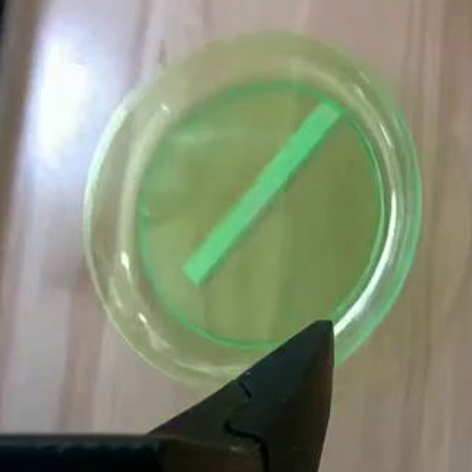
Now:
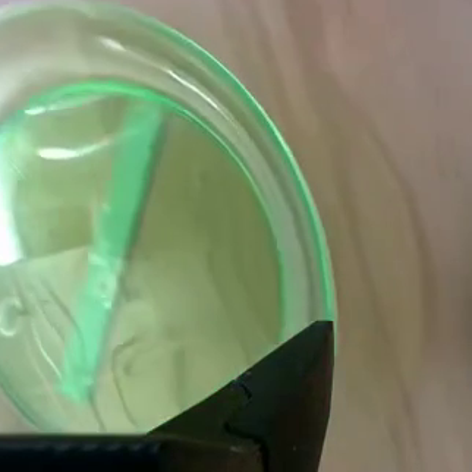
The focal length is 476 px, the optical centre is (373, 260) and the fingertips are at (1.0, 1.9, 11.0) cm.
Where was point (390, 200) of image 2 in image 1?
[462, 229]
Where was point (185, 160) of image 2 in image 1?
[341, 150]
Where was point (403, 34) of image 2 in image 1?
out of view
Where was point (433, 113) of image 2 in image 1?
out of view
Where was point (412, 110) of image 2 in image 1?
out of view
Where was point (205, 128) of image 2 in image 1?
[363, 136]
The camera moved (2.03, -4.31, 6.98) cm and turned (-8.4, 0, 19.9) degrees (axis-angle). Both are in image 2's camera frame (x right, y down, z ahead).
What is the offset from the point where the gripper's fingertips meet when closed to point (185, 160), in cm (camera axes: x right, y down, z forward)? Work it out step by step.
Match in image 1: (341, 150)
Lens distortion: small
Corrected for the turn = (341, 150) rotated by (8.4, 0, -19.9) degrees = (290, 93)
Parallax in x = 290 − 185 = 105 px
Pixels from centre = 290 − 373 = -83 px
Depth = (focal length × move right − pixels from centre × move ahead) / parallax = (476 × 2.03 − (-83) × 6.98) / 105 = (966.28 − (-579.34)) / 105 = 1545.62 / 105 = 14.7 cm
Right of the camera = (x − centre x) × depth / focal length = (185 − 373) × 14.7 / 476 = -5.8 cm
Down from the camera = (y − centre y) × depth / focal length = (160 − 260) × 14.7 / 476 = -3.1 cm
From the fingertips = (right, down, depth) − fingertips = (-5.8, -3.1, 14.7) − (1.0, 1.9, 11.0) = (-6.8, -5.0, 3.7) cm
Between the fingers? no
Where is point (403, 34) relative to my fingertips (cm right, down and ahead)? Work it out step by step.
Match in image 1: out of view, so can't triangulate
Estimated depth ≈ 12.2 cm
Right of the camera = (x − centre x) × depth / focal length = (403 − 373) × 12.2 / 476 = 0.8 cm
Down from the camera = (y − centre y) × depth / focal length = (34 − 260) × 12.2 / 476 = -5.8 cm
From the fingertips = (right, down, depth) − fingertips = (0.8, -5.8, 12.2) − (1.0, 1.9, 11.0) = (-0.2, -7.7, 1.2) cm
Between the fingers? no
